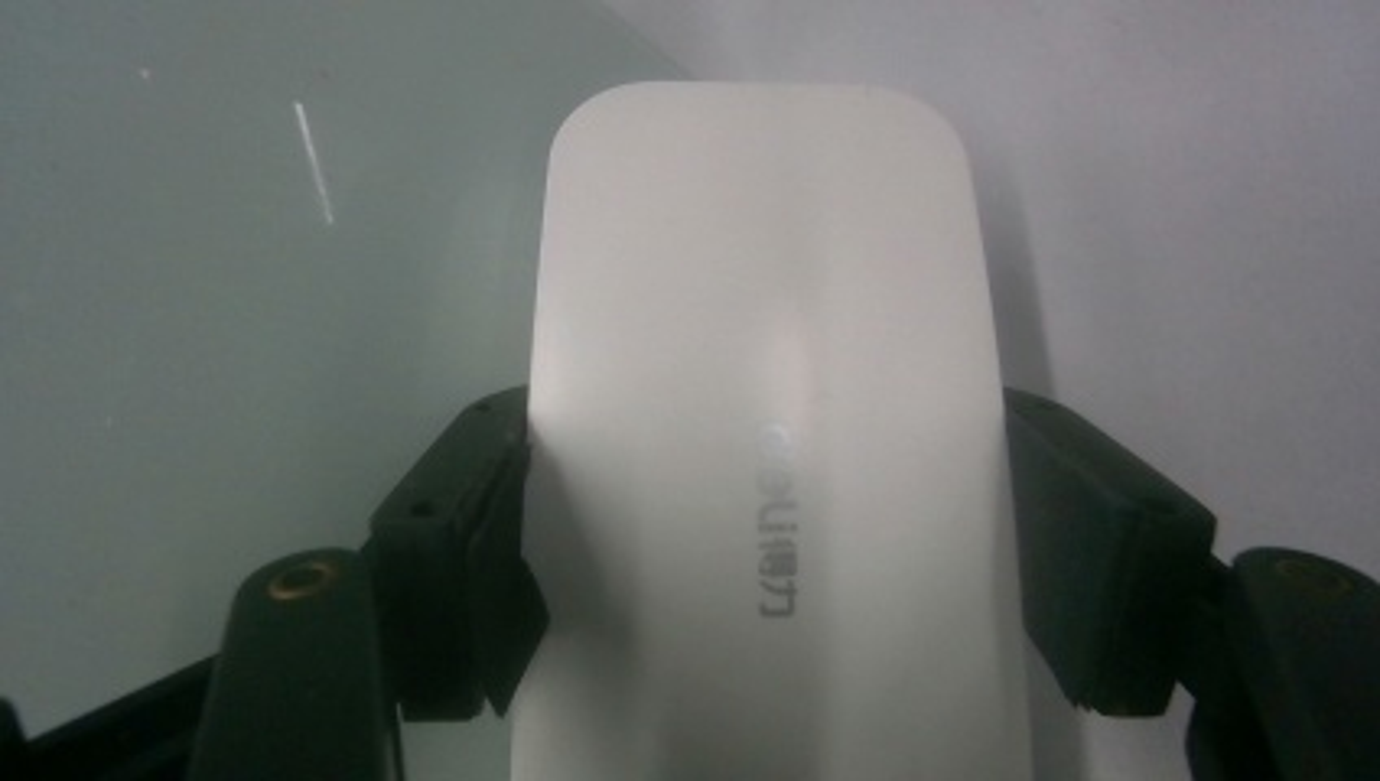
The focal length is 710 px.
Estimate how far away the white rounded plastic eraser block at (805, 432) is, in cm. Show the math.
Real span ~ 5.3 cm
Endpoints: (532, 432), (1000, 432)
Span in the image = 1000 - 532 = 468 px
Depth = focal length * real span / span in the image = 710 * 5.3 / 468 = 8.0 cm
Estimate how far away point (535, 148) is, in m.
0.196
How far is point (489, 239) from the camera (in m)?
0.190
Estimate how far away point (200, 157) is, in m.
0.275
